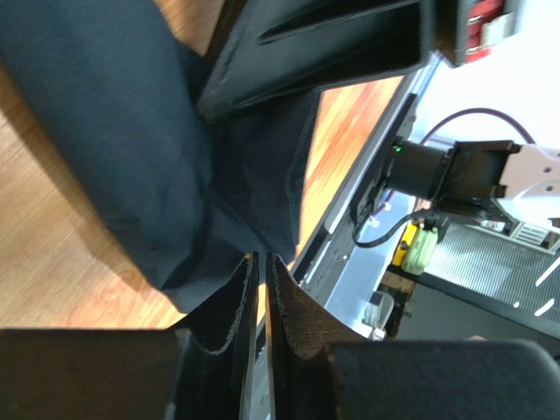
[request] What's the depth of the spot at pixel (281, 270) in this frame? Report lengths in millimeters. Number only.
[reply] 121
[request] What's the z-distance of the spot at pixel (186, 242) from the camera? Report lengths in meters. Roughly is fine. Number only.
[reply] 0.15
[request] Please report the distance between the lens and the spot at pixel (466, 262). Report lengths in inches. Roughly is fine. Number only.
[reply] 176
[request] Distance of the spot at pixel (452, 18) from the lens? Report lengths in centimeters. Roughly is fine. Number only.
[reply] 11
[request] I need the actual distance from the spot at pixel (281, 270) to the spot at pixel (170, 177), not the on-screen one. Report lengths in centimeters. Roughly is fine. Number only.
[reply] 5
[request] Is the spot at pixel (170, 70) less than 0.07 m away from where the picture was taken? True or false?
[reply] False.
